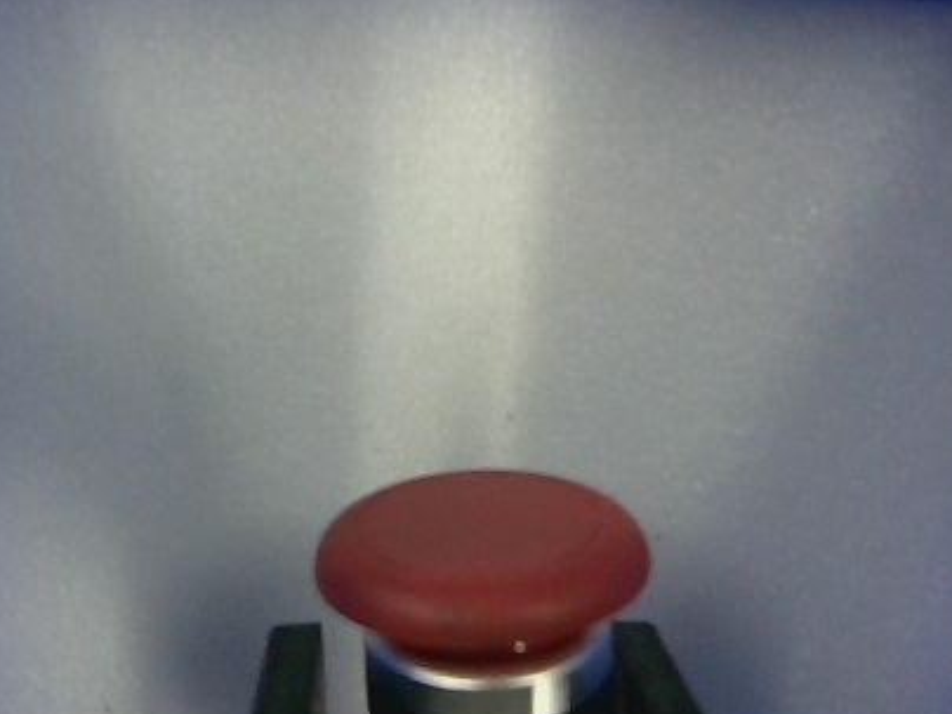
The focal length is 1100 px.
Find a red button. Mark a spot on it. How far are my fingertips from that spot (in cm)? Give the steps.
Where the fingertips would meet: at (462, 691), depth ≈ 16.0 cm
Red button: at (474, 566), depth ≈ 13.5 cm
Forward = object depth - fingertip depth = 13.5 - 16.0 = -2.5 cm
Right of the fingertips ≈ 0.0 cm
Down from the fingertips ≈ -2.4 cm
Straight-line distance = √(forward² + right² + down²) = √((-2.5)² + 0.0² + (-2.4)²) = 3.5 cm
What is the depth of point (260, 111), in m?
0.16
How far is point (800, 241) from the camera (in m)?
0.16
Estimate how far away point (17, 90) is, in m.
0.16
